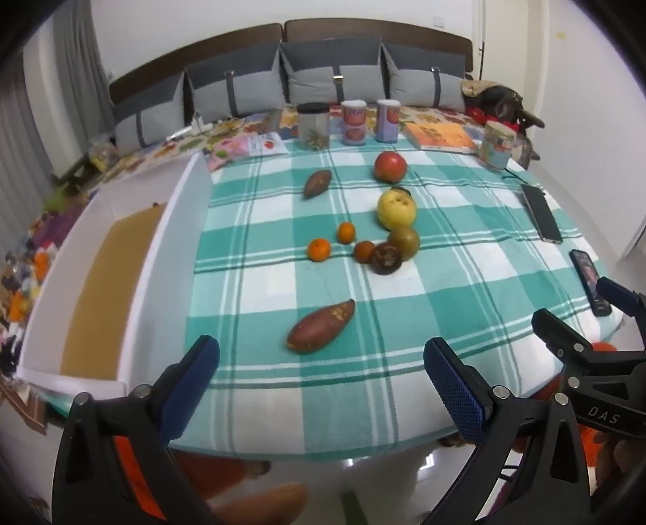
Query: Which vertical edge of the picture, left or right, is nearest to the white box at <156, 325>?
Result: left
Query: In a right-to-left scan of the image, is the white box at <156, 325> met after or before the midpoint?
Result: after
